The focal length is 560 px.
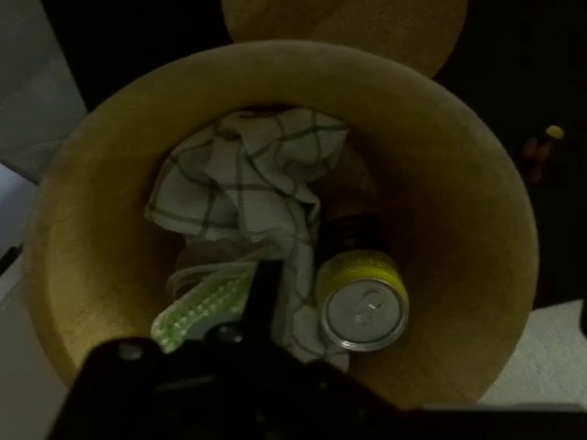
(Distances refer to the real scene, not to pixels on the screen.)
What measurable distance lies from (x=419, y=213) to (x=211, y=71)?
20.0cm

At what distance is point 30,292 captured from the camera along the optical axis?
33.3cm

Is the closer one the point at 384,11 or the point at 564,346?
the point at 384,11

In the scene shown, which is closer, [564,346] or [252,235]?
[252,235]

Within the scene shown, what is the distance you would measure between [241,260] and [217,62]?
15.1 centimetres

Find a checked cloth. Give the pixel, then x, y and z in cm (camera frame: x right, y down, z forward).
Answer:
(247,182), at (-2.9, -2.4, 36.0)

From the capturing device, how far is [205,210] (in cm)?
38.2

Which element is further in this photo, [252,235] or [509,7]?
[509,7]

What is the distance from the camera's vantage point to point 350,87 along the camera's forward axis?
30.9cm

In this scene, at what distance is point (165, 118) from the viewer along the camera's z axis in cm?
33.2

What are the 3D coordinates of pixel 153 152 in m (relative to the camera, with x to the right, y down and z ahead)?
(-0.088, -0.043, 0.362)

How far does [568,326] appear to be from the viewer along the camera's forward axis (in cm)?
51.0

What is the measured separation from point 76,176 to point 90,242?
0.058 meters

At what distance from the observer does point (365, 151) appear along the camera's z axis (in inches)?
17.06

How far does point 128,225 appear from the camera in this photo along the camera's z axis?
1.270 feet

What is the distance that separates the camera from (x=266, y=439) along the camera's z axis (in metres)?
0.099

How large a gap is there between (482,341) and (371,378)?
0.311 feet

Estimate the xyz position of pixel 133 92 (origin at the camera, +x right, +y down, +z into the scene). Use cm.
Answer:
(-8.0, -6.4, 28.7)
